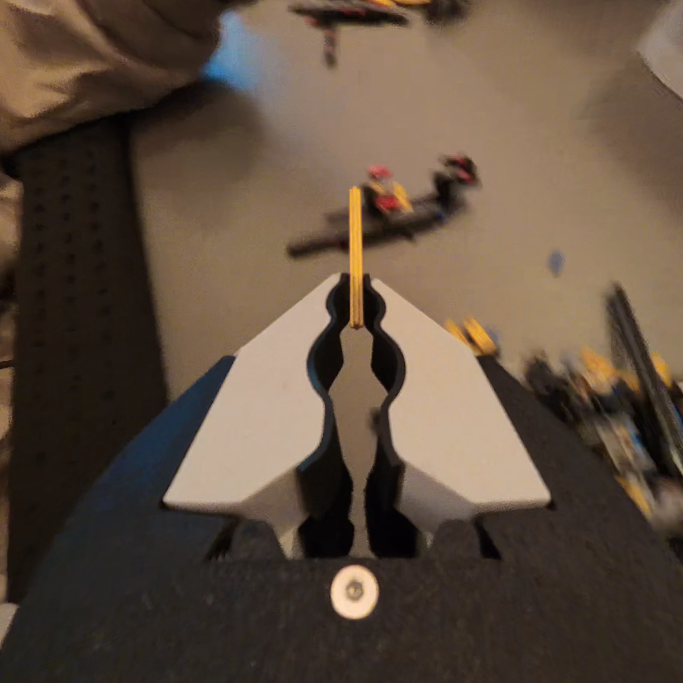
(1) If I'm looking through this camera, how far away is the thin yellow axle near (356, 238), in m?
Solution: 0.157 m
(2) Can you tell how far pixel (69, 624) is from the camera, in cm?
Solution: 5.4 cm
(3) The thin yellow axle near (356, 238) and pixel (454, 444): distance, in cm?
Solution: 10.5 cm
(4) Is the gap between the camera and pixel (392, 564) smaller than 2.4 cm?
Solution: No
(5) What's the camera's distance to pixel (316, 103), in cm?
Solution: 35.5 cm
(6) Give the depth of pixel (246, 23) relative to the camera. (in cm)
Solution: 42.2 cm
